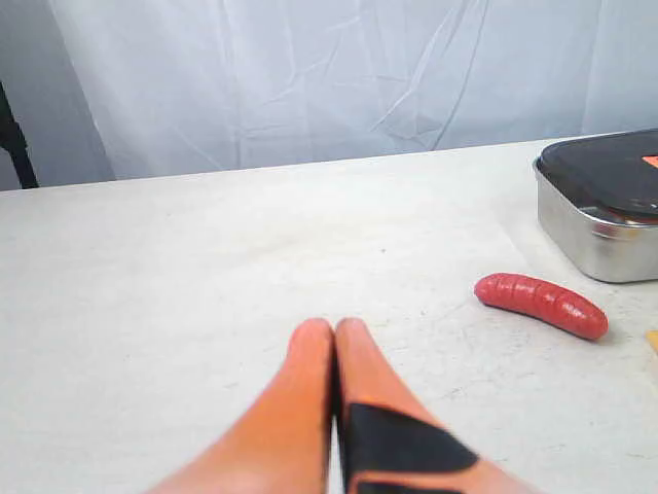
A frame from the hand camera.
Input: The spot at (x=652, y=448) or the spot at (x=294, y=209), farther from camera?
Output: Looks like the spot at (x=294, y=209).
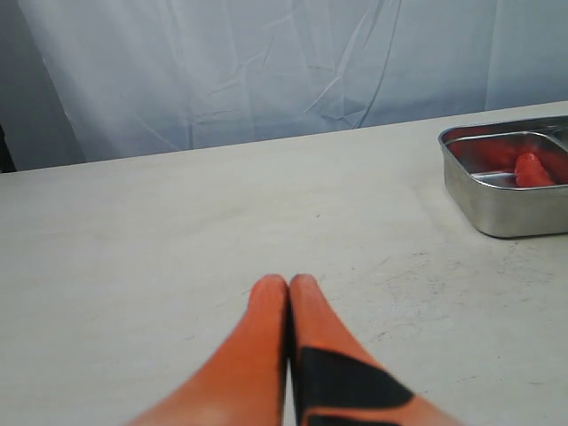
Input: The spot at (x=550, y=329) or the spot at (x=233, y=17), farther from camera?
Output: Looks like the spot at (x=233, y=17).
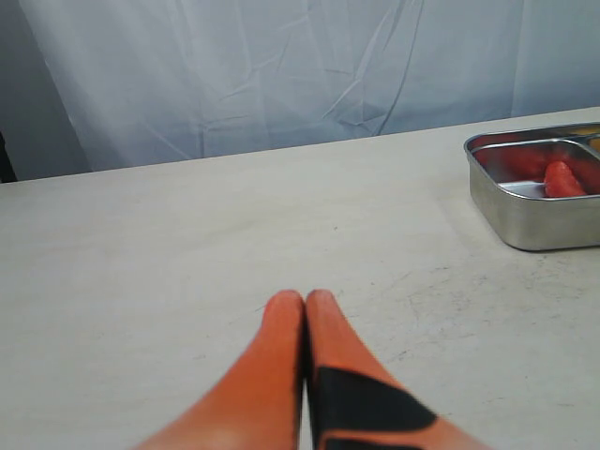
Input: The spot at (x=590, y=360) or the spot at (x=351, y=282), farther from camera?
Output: Looks like the spot at (x=351, y=282).
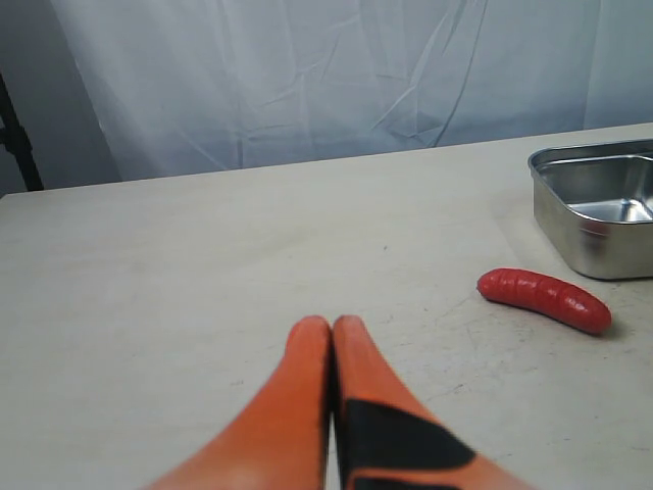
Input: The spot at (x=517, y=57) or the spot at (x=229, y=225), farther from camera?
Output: Looks like the spot at (x=517, y=57).
